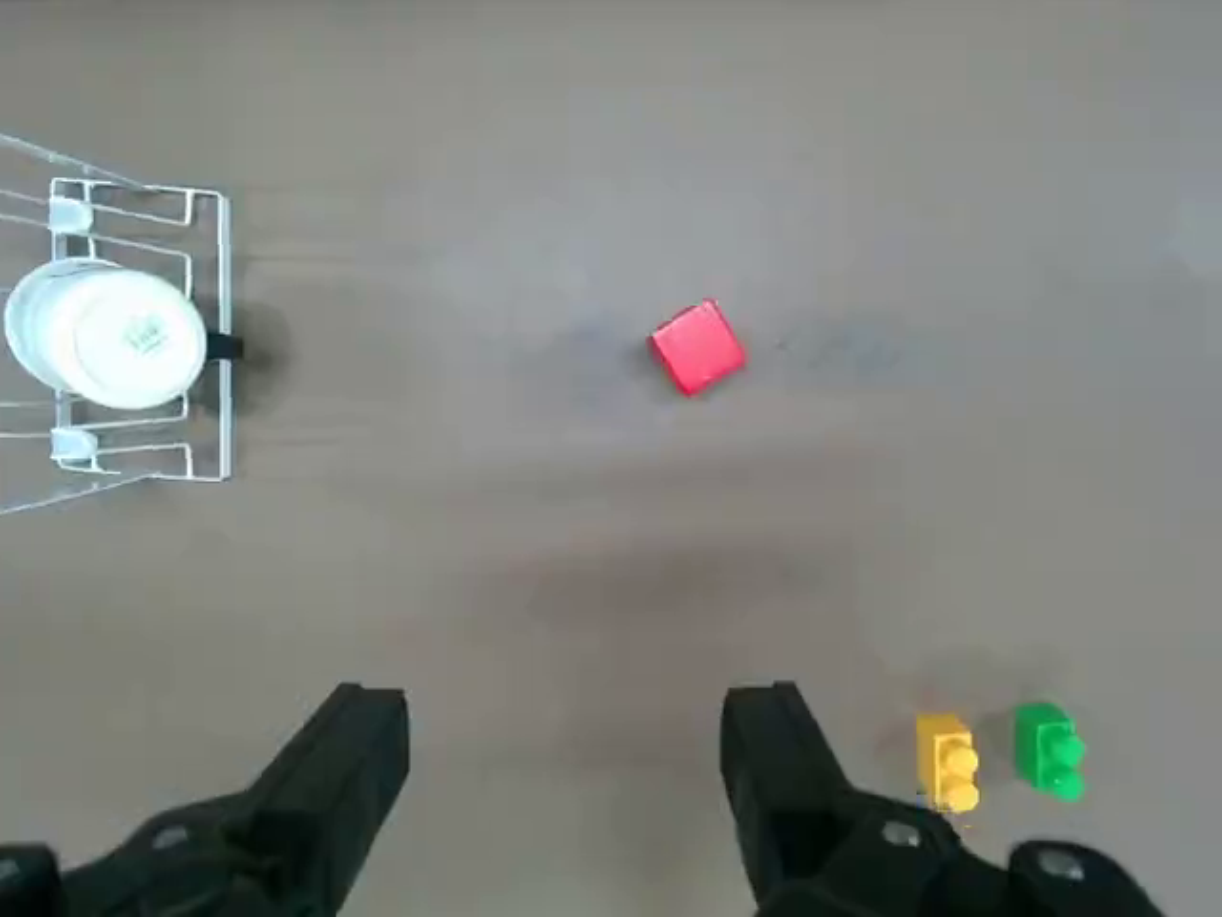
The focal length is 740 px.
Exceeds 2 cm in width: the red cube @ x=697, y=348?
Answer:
Yes.
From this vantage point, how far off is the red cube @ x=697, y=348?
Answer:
49.2 cm.
